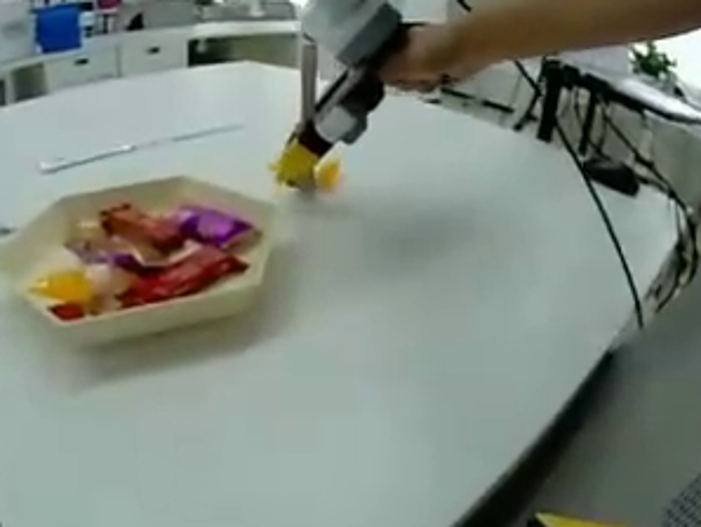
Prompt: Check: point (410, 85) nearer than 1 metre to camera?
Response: yes

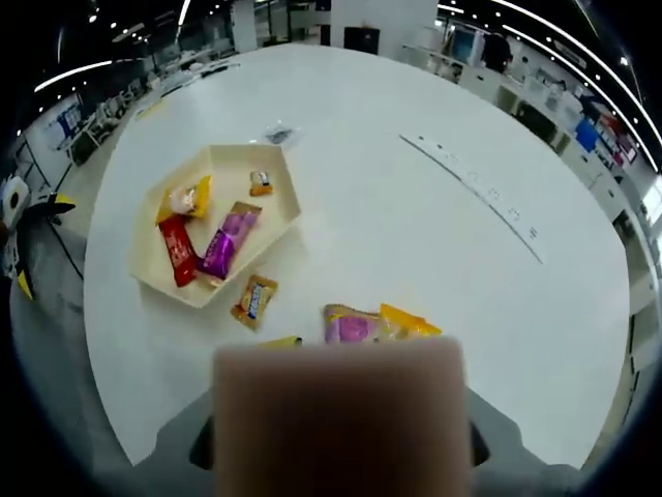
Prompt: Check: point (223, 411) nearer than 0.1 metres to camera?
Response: yes

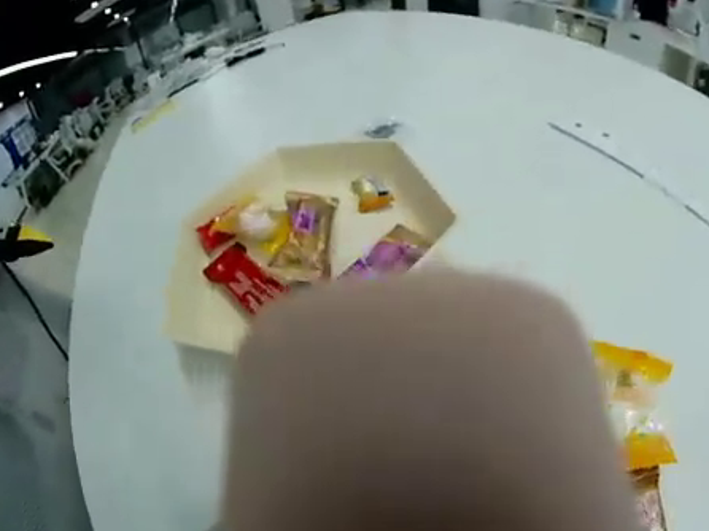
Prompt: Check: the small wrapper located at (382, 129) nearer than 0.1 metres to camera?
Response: no

